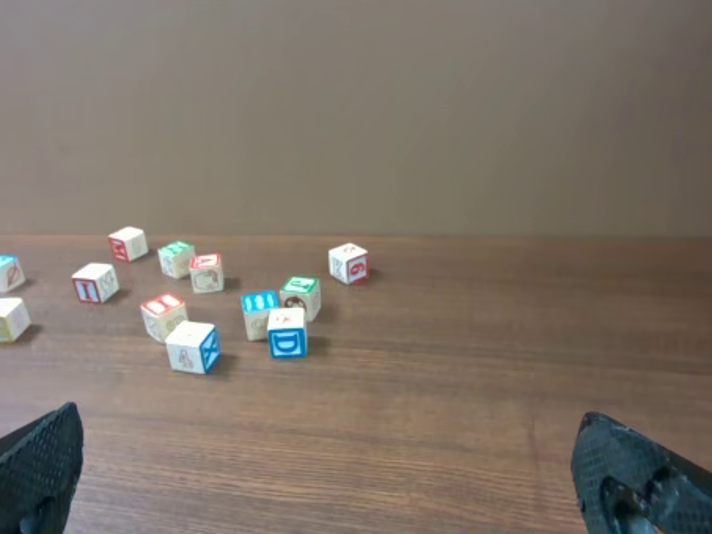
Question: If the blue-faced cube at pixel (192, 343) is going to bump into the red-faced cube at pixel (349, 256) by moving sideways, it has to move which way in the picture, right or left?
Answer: Right

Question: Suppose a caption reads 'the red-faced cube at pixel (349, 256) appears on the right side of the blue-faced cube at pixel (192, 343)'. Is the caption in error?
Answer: No

